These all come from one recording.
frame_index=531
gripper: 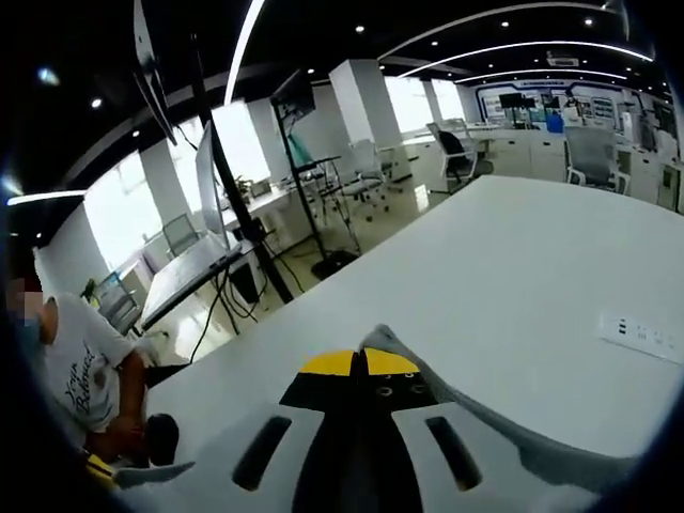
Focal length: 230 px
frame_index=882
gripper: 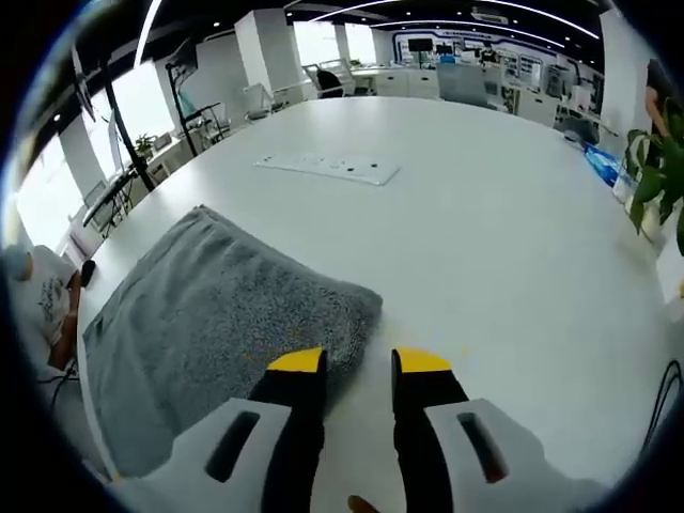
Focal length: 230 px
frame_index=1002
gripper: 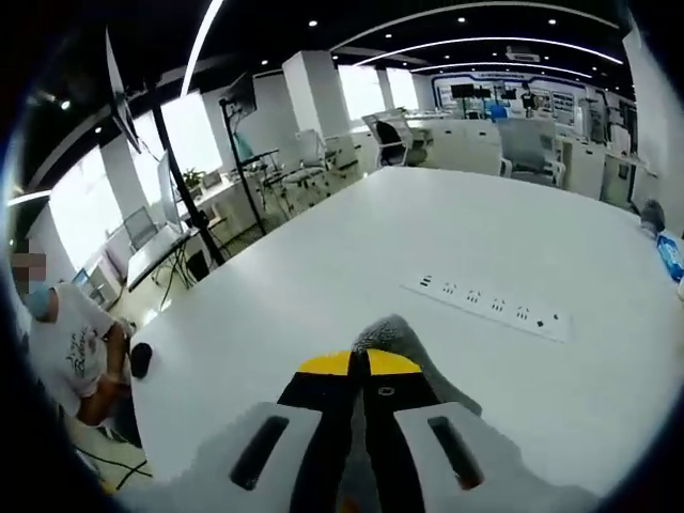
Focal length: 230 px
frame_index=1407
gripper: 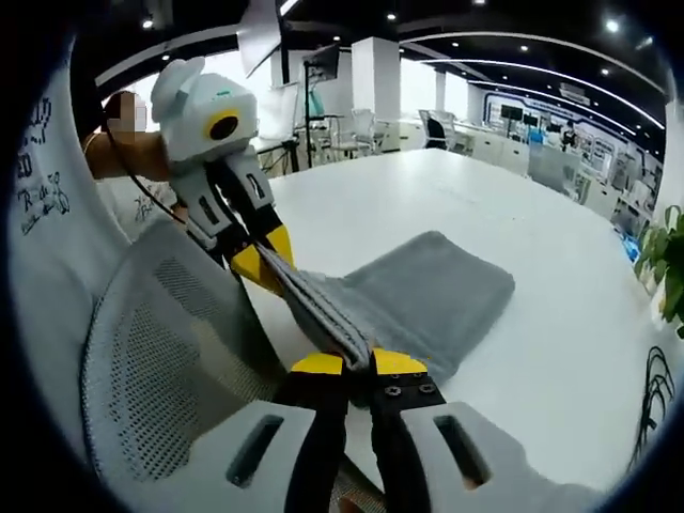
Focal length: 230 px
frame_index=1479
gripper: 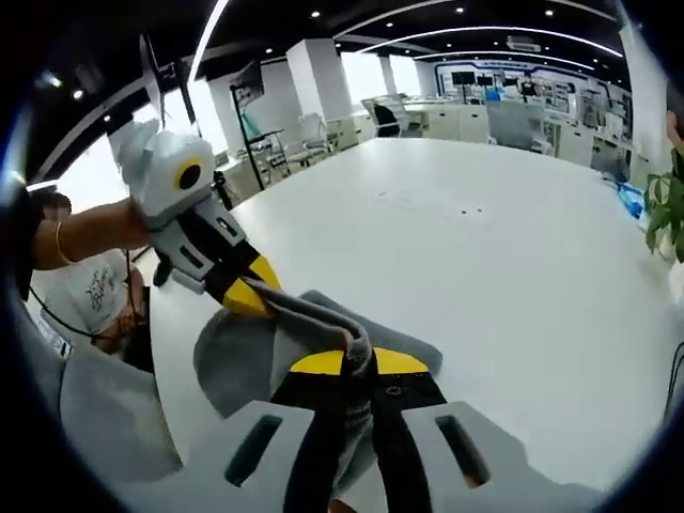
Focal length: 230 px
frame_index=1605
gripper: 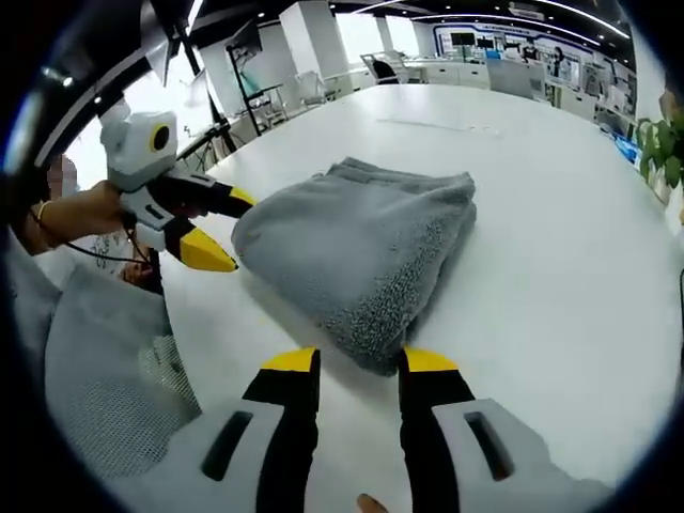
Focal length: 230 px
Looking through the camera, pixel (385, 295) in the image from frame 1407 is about 0.30 meters away.
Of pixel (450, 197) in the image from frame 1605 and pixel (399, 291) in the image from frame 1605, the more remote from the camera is pixel (450, 197) in the image from frame 1605.
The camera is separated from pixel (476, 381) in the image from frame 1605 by 0.12 meters.
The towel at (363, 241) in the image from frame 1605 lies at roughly 0.15 meters from the camera.
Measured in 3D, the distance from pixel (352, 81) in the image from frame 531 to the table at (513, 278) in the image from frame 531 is 4.25 meters.
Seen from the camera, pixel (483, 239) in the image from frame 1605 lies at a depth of 0.19 meters.
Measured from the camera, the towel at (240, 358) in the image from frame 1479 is 0.16 meters away.
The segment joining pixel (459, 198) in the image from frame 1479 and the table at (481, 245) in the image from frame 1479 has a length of 0.16 meters.
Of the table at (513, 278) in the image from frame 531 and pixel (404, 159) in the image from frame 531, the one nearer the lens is the table at (513, 278) in the image from frame 531.
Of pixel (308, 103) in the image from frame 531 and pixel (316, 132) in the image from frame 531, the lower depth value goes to pixel (308, 103) in the image from frame 531.
